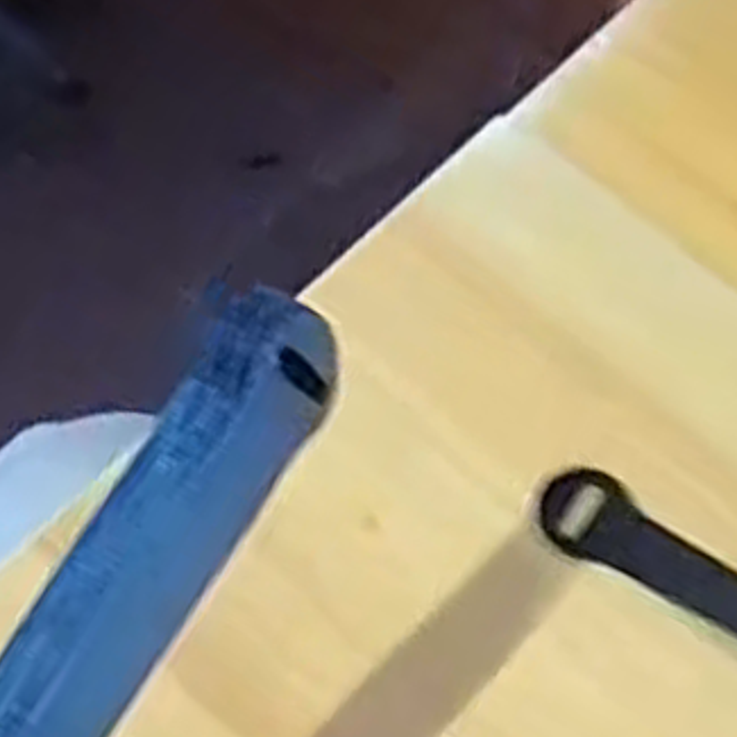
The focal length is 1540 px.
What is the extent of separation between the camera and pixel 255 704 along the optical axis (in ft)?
1.30

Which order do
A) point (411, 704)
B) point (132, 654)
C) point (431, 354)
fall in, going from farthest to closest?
point (431, 354) → point (411, 704) → point (132, 654)

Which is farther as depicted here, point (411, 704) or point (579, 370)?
point (579, 370)

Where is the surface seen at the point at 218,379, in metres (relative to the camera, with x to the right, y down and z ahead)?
(-0.030, 0.002, 0.309)

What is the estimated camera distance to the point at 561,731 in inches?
15.95

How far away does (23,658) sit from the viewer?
0.30 m

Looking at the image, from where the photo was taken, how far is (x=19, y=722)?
11.81 inches

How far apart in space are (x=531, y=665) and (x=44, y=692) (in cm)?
15.6

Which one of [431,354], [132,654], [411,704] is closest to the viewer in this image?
[132,654]

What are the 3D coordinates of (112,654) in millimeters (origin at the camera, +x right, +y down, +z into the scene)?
(-52, 58, 306)

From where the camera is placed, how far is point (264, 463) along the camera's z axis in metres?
0.32

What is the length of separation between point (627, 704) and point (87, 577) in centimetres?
17.0

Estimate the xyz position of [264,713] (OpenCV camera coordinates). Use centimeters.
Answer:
(-2.7, 9.0, 39.6)

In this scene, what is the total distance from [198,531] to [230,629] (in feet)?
0.31

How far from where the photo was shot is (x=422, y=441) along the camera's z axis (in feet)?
1.42

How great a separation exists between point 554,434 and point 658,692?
7.8cm

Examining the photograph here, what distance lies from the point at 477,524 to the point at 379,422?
3.9 cm

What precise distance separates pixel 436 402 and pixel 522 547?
4.8 centimetres

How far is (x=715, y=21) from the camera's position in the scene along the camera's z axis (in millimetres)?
508

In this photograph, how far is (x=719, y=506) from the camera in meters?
0.43

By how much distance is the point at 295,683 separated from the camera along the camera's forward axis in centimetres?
40.1

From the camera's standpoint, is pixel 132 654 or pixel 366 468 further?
pixel 366 468
